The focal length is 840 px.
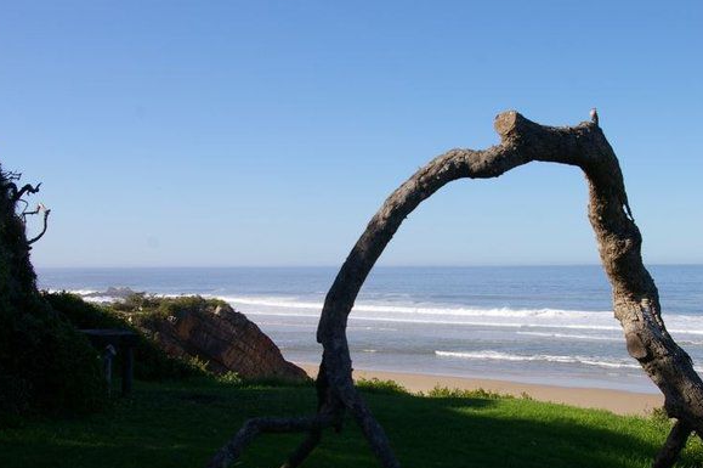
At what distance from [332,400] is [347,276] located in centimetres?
87

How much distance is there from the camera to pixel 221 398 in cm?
1416

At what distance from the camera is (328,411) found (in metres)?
5.76

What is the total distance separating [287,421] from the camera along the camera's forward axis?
18.4ft

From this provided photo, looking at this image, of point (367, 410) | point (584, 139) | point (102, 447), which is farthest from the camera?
point (102, 447)

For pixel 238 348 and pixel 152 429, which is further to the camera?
pixel 238 348

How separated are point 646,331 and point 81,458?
5646 mm

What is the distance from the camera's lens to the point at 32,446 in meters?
9.02

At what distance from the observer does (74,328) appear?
41.1 feet

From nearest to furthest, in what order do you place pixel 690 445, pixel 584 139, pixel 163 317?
1. pixel 584 139
2. pixel 690 445
3. pixel 163 317

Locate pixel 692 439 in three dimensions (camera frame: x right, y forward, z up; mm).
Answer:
(4668, 11205, -2806)

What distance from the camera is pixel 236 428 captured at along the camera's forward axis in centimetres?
1114

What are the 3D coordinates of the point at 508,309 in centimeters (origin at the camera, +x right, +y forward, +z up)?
(1146, 6060, -550)

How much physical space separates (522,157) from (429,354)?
29.6 m

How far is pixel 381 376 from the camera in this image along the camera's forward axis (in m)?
27.3

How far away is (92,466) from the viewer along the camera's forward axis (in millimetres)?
8208

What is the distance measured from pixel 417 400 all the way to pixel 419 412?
2.33 metres

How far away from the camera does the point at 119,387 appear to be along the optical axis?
15.6 meters

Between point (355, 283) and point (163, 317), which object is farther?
point (163, 317)

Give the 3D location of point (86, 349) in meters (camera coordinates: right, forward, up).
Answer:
(-3.78, 12.00, -1.65)

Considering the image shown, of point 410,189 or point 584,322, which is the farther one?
point 584,322

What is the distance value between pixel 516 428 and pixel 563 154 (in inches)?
259

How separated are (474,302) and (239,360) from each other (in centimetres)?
5026
